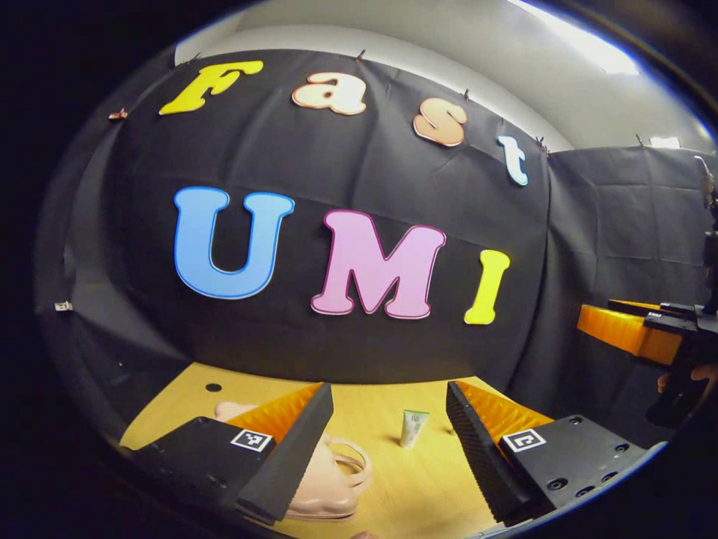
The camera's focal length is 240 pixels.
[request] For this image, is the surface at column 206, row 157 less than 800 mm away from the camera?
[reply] yes
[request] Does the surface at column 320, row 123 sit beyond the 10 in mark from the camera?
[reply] yes
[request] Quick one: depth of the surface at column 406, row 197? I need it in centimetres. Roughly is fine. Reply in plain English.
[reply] The surface at column 406, row 197 lies at roughly 62 cm from the camera.
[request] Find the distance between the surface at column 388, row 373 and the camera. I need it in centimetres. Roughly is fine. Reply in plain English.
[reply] The range from the camera to the surface at column 388, row 373 is 71 cm.
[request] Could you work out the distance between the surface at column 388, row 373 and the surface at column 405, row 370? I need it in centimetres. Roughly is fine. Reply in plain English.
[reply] A straight line from the surface at column 388, row 373 to the surface at column 405, row 370 would be 6 cm long.
